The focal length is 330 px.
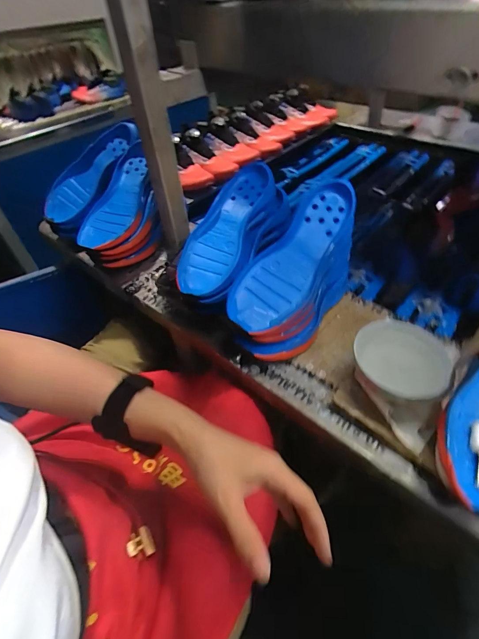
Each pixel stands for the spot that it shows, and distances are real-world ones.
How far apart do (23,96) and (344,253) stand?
1.927 metres

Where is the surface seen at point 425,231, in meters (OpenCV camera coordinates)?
(0.390, -0.185, 0.683)

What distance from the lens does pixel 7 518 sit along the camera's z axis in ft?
0.672

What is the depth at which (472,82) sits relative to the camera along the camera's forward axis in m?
0.330

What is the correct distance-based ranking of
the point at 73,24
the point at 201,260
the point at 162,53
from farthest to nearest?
1. the point at 73,24
2. the point at 162,53
3. the point at 201,260

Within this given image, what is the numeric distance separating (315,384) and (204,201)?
0.581m

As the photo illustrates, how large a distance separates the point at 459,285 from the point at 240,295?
1.366 ft

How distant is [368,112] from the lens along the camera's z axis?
4.080ft

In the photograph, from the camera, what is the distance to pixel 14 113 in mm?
1711

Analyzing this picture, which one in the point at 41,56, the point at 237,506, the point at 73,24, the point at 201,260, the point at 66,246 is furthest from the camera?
the point at 73,24

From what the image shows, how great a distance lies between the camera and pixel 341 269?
0.536m

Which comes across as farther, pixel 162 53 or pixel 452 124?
pixel 452 124

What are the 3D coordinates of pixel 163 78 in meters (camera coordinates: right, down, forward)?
(-0.125, -0.401, 0.539)

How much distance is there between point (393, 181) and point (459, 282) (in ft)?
1.604

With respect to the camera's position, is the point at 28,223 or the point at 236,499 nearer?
the point at 236,499

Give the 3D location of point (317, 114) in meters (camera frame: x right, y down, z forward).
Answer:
(0.273, -0.716, 1.122)

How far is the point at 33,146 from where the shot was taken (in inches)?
57.87

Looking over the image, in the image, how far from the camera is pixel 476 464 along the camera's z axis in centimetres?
32.7

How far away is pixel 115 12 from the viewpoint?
444 millimetres

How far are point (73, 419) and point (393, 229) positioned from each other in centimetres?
72.2

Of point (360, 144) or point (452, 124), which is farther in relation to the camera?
point (360, 144)

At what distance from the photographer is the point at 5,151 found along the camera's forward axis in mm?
1493

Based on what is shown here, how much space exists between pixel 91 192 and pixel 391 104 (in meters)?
1.134
